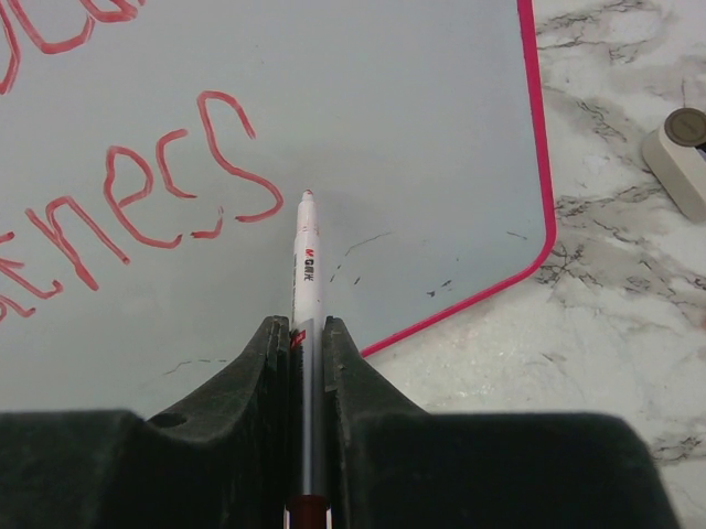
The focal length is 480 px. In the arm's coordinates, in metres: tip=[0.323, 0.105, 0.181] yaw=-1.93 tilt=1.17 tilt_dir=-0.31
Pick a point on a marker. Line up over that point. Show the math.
Marker: at (307, 259)
Going straight down, the gripper lands at: (350, 372)
Offset right in the picture ≈ -0.002 m
Offset up in the picture ≈ 0.026 m
Picture right, in the arm's axes = (cos(yaw), sin(yaw)) = (cos(-1.93), sin(-1.93)) = (-0.352, -0.936)
Picture up, in the arm's axes = (-sin(yaw), cos(yaw)) = (0.936, -0.352)
Move = offset right * picture right + offset up * picture up = -0.002 * (-0.352, -0.936) + 0.026 * (0.936, -0.352) = (0.025, -0.007) m
New position = tip + move = (0.323, 0.105) + (0.025, -0.007) = (0.348, 0.098) m
Distance to move = sqrt(0.025^2 + (-0.007)^2) = 0.026 m
Lined up before the move (within 0.02 m)? 0.026 >= 0.02, so no
